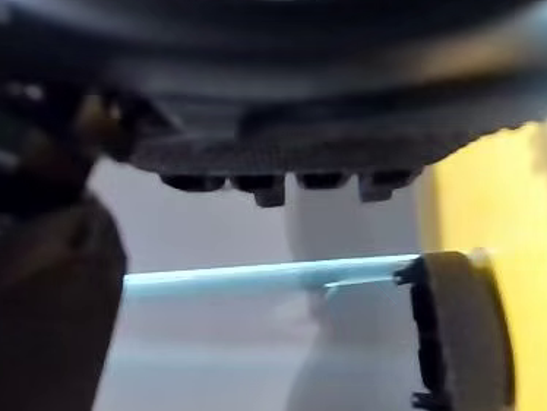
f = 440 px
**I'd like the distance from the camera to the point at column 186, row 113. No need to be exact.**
around 6 cm

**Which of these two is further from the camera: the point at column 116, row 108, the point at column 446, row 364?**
the point at column 446, row 364

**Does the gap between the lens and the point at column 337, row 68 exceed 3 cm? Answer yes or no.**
yes

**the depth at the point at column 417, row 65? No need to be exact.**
around 5 cm

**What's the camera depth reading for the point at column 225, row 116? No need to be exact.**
around 6 cm

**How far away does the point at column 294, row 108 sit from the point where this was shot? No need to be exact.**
around 6 cm

